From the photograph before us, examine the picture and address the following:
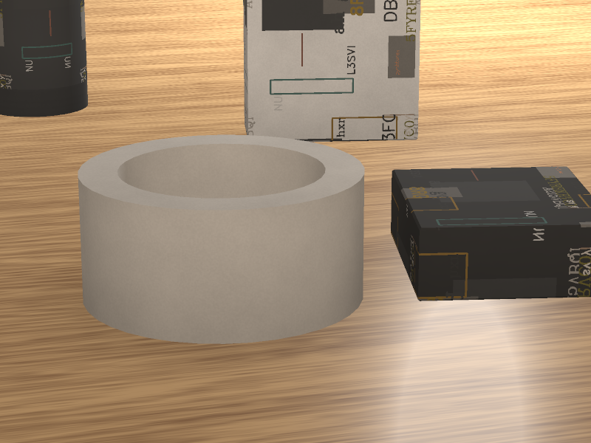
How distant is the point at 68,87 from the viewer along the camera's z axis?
2.953 ft

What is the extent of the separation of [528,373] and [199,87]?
457 mm

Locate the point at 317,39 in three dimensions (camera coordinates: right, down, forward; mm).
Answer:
(11, -90, 828)

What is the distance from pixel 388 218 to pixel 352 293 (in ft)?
0.393

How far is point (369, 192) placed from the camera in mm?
755

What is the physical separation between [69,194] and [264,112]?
0.420 feet

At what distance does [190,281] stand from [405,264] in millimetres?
111

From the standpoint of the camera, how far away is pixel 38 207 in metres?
0.732

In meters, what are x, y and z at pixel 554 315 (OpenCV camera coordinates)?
(0.093, 0.034, 0.601)

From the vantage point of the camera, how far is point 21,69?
0.889 m

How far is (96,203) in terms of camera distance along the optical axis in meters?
0.582

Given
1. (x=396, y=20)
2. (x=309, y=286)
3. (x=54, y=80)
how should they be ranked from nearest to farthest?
(x=309, y=286) → (x=396, y=20) → (x=54, y=80)

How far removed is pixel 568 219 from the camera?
2.025 ft

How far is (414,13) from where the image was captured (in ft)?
2.716

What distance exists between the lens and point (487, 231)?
1.997ft

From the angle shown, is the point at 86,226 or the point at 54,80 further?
the point at 54,80

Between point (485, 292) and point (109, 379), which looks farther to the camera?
point (485, 292)
